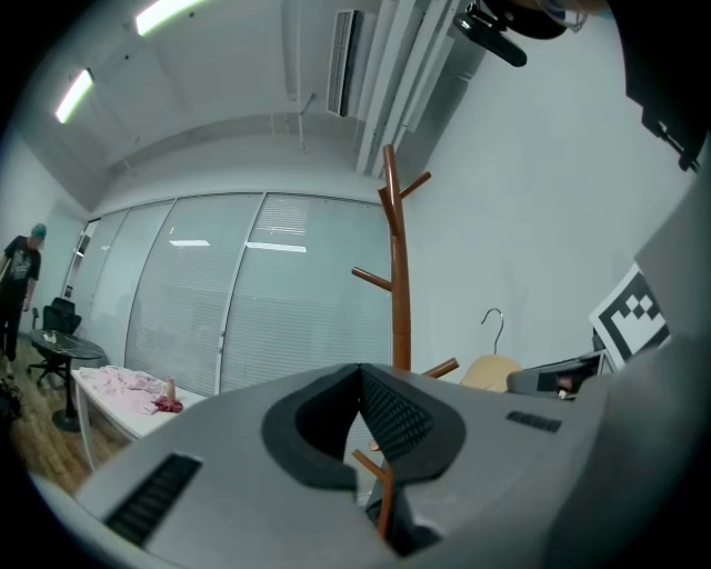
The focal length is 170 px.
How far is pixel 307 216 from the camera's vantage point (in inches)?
47.16

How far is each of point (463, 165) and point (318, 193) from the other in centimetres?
106.8

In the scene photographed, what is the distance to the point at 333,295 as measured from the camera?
3.383 ft

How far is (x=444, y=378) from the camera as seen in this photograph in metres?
0.83

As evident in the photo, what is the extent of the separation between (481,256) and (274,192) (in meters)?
1.51

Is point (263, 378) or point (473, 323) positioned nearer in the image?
point (473, 323)

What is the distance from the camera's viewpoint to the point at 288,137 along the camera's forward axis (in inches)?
60.29

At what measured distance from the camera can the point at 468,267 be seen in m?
0.77

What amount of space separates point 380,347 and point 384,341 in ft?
0.14

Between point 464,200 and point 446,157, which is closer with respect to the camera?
point 464,200

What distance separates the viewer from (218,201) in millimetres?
1126

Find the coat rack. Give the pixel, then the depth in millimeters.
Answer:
[393, 278], 295 millimeters

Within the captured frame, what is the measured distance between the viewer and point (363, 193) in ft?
4.43

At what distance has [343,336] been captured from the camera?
958 millimetres

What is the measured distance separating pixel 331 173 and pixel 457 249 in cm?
125.3

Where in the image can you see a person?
(22, 267)

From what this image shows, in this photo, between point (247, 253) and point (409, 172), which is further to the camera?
point (409, 172)

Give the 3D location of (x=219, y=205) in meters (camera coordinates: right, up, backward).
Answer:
(-1.149, 0.655, -1.116)

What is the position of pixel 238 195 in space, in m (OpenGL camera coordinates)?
(-1.005, 0.752, -1.176)
